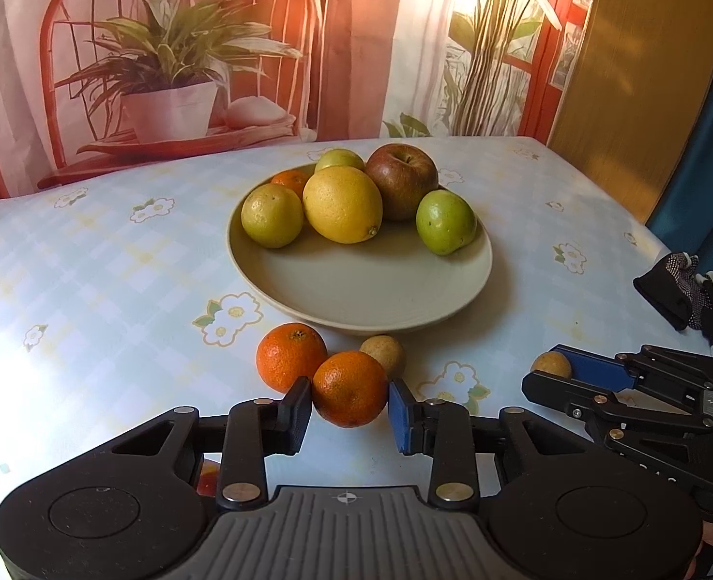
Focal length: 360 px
**what is distance of point (505, 361) to the camera**
I'd estimate 221 millimeters.

**Does point (616, 328) sit beyond the 600 millimeters mark from the camera? True or false?**
False

**the depth at point (594, 333)?**
It's about 244 millimeters away.

